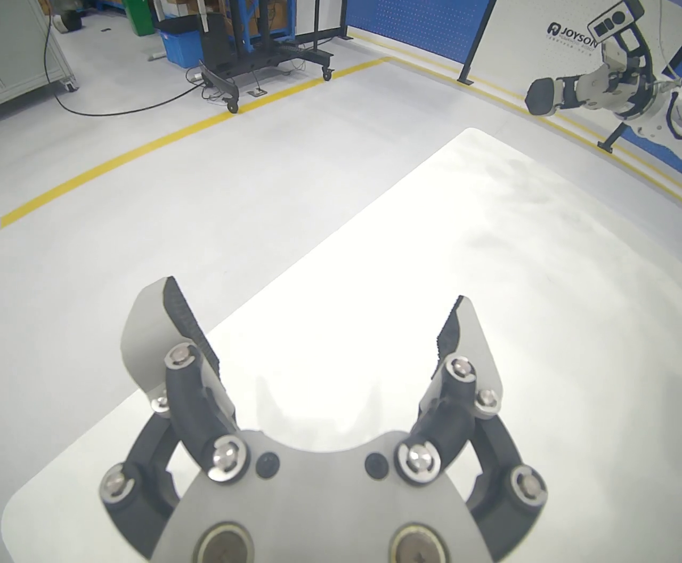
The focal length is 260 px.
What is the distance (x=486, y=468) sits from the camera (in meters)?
0.072

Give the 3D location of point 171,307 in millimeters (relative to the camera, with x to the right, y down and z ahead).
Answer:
(-59, 8, 96)

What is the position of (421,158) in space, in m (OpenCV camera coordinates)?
(0.623, -0.831, 1.635)

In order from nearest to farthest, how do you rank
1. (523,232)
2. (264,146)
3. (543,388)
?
(543,388) → (523,232) → (264,146)

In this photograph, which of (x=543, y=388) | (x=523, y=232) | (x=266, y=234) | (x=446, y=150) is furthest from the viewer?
(x=266, y=234)

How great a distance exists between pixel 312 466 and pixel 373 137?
1.983m

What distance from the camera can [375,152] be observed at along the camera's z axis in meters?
1.617

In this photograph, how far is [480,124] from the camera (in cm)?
198.1

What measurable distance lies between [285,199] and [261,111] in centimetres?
94.2

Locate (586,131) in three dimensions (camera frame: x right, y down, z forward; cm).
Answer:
(234.4, -138.2, 206.4)

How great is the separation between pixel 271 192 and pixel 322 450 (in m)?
1.302

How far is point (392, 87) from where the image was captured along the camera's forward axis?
219.6cm

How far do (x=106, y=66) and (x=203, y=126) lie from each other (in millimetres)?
1647

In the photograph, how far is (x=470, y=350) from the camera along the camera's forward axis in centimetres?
9.2

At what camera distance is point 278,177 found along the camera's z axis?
55.05 inches

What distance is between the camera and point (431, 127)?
187.3 cm

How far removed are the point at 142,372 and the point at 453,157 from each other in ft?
2.075

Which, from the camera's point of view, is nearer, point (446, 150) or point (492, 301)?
point (492, 301)

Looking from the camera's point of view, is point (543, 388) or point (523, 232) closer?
point (543, 388)

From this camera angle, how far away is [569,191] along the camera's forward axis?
520mm

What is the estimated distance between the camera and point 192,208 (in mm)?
1223

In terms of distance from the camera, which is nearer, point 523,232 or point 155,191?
point 523,232

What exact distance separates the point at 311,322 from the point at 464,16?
10.906ft
